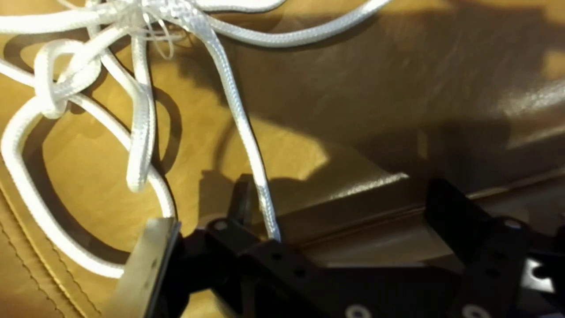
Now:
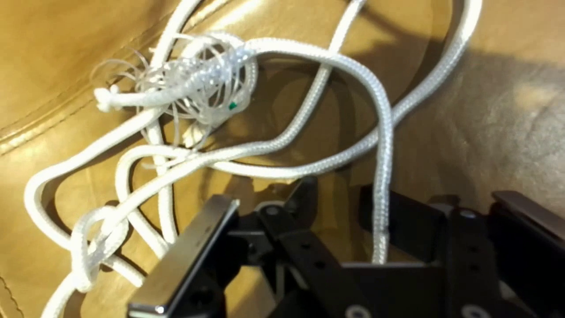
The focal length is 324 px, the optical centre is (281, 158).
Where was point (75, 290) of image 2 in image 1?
[41, 115]
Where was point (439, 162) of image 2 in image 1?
[429, 18]
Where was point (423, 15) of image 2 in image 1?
out of view
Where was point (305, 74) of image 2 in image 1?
out of view
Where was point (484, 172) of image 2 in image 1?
[473, 35]
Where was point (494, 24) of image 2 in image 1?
out of view
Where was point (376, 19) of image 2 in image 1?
out of view
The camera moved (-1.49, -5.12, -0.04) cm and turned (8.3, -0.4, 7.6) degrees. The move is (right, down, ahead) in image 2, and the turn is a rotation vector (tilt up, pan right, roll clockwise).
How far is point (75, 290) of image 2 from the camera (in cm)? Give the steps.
In image 1: (41, 115)
Lens distortion: small
With the camera's turn undone = (41, 115) rotated by (-8.3, 0.4, -7.6) degrees = (44, 194)
Disparity in y = 194 - 290 = -96 px
Pixels from centre = 194 - 158 = 36 px
Depth = (focal length * move down - pixels from centre * move ahead) / disparity = (324 * (-5.12) - 36 * (-0.04)) / (-96) = (-1658.88 - (-1.44)) / (-96) = -1657.44 / (-96) = 17.3 cm
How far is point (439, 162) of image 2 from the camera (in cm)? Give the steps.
In image 1: (429, 18)
Lens distortion: small
With the camera's turn undone = (429, 18) rotated by (-8.3, 0.4, -7.6) degrees = (408, 53)
Disparity in y = 53 - 162 = -109 px
Pixels from centre = 53 - 158 = -105 px
Depth = (focal length * move down - pixels from centre * move ahead) / disparity = (324 * (-5.12) - (-105) * (-0.04)) / (-109) = (-1658.88 - 4.2) / (-109) = -1663.08 / (-109) = 15.3 cm
